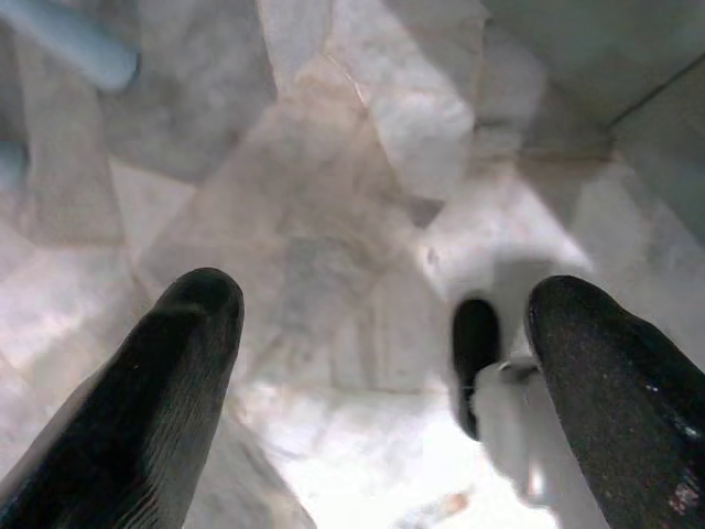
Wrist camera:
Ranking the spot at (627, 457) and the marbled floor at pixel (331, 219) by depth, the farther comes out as the marbled floor at pixel (331, 219).
